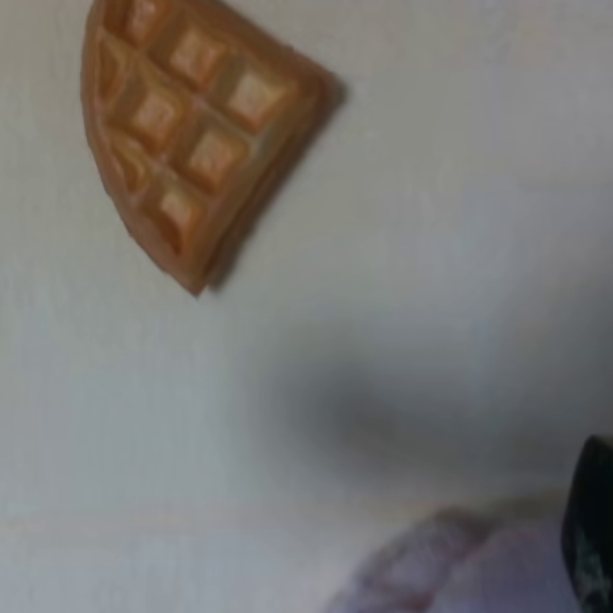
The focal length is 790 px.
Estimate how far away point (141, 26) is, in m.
0.251
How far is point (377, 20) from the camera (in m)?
0.280
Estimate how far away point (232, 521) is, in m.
0.300
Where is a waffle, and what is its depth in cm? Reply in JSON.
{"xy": [201, 108], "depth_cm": 25.5}
